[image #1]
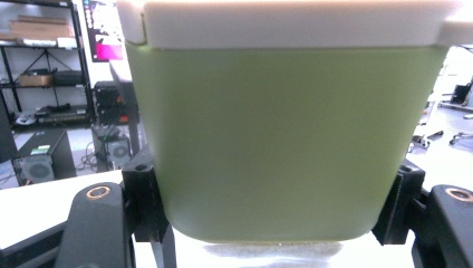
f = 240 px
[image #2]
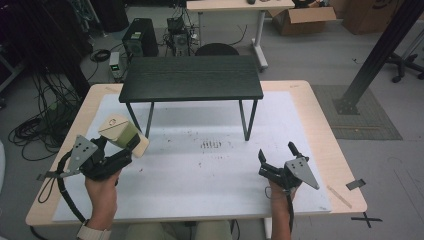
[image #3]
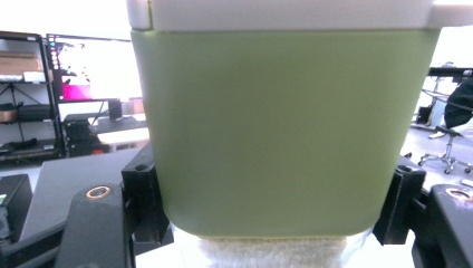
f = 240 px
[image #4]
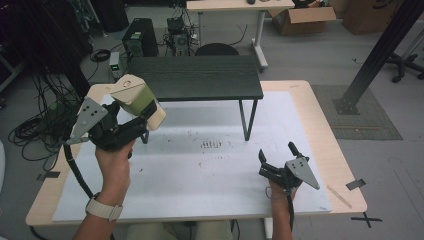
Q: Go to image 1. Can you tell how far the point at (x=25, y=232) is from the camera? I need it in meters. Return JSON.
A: {"estimate_m": 0.31}
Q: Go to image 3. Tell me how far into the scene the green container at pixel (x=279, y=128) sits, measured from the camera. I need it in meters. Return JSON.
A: {"estimate_m": 0.05}
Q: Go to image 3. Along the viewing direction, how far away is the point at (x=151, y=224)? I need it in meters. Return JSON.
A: {"estimate_m": 0.08}
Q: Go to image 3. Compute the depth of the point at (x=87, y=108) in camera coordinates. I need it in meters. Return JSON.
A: {"estimate_m": 2.68}
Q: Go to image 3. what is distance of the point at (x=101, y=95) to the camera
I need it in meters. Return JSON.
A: {"estimate_m": 1.42}
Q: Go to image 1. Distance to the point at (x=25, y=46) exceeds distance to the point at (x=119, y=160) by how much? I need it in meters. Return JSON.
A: {"estimate_m": 0.68}
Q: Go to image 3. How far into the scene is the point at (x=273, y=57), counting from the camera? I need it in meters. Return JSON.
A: {"estimate_m": 0.05}
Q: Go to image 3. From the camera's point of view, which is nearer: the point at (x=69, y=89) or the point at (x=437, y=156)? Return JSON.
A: {"estimate": "point at (x=69, y=89)"}
